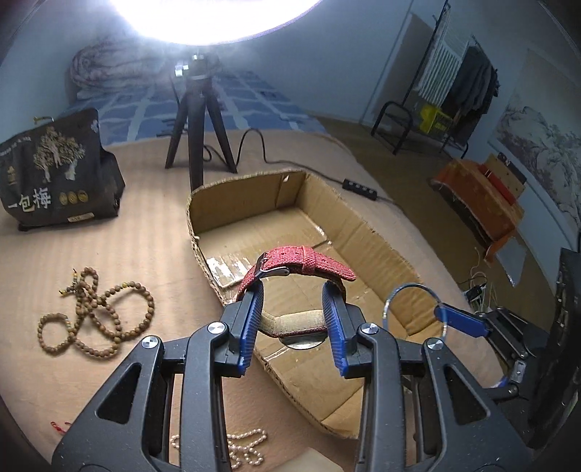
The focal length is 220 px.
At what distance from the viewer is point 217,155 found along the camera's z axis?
0.377 meters

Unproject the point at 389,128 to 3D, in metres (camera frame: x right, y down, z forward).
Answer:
(1.030, -1.058, 2.017)

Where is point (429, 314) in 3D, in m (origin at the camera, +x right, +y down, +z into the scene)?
(0.148, 0.092, 0.195)

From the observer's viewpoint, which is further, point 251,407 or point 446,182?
point 446,182

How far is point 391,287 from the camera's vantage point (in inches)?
9.23

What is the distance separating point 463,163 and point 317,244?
5.147 ft

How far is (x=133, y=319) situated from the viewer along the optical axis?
0.539ft

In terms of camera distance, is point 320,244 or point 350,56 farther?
point 350,56

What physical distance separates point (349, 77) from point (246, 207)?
5.909 ft

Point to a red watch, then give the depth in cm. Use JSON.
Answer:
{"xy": [298, 267], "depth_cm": 10.2}

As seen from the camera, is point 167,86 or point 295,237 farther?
point 167,86

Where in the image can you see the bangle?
(414,288)

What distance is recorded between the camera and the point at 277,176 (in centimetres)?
27.1

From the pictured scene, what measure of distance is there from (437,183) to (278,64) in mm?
1407

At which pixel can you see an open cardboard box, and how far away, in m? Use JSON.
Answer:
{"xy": [364, 227], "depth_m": 0.250}

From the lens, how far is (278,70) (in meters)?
1.281

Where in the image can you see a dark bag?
(57, 170)

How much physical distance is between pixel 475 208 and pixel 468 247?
1.050 feet

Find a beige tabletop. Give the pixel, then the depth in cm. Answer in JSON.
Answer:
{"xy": [137, 231], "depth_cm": 23.0}

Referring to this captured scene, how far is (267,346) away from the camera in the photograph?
183 millimetres

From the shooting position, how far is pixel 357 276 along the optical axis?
0.872ft

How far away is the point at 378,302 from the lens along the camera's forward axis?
0.791 ft

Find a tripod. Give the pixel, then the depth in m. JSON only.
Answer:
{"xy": [197, 119], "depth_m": 0.225}
